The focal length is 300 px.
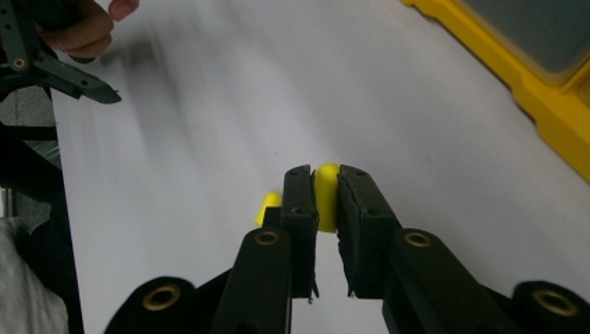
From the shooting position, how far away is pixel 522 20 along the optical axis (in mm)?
168

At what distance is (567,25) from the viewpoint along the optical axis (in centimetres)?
14.8

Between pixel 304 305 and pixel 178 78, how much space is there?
8.71 inches

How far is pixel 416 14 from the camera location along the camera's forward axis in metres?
0.24

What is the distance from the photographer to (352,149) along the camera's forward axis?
212mm

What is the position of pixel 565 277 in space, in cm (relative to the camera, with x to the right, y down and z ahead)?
(14.2, 5.8, 15.7)

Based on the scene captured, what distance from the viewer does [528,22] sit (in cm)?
16.5

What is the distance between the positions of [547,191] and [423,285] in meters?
0.17

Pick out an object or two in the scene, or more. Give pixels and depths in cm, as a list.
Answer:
- small yellow plug (327, 196): 9.2 cm

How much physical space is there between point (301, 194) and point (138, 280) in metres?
0.18

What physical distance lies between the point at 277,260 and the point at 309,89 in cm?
19.6

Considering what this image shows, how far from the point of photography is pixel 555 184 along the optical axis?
17.5 cm

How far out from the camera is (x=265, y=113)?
24.1 centimetres

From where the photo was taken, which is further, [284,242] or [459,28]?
[459,28]

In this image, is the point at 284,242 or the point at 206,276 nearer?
the point at 284,242

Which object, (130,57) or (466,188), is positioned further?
(130,57)

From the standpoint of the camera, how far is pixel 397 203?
191 mm

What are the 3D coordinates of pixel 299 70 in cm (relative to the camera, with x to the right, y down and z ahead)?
(0.4, -7.9, 24.9)
